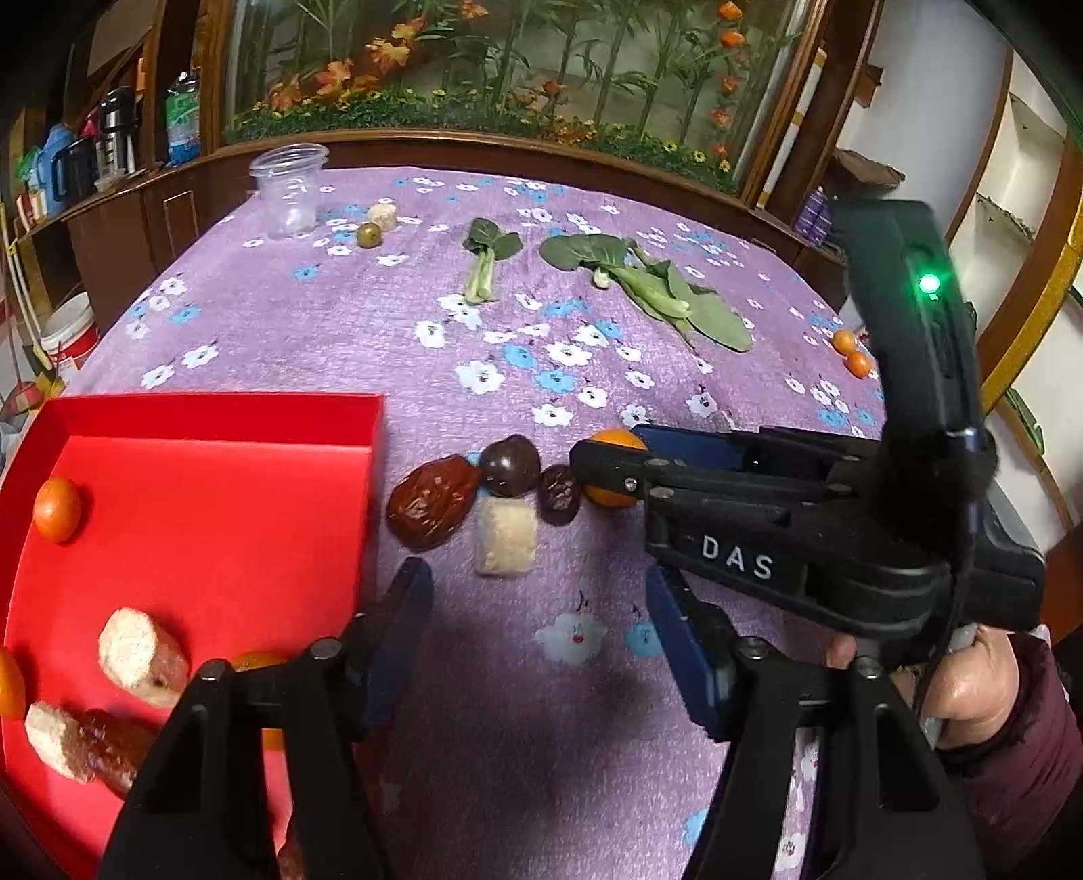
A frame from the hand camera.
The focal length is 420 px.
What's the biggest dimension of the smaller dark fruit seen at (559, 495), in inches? about 1.1 in
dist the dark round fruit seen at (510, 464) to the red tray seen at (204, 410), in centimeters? about 14.8 cm
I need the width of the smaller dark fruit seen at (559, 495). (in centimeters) about 1.9 cm
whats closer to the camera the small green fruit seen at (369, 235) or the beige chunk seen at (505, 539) the beige chunk
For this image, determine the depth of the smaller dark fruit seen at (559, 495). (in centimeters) about 17.5 cm
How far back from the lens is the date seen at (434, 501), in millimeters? about 152 mm
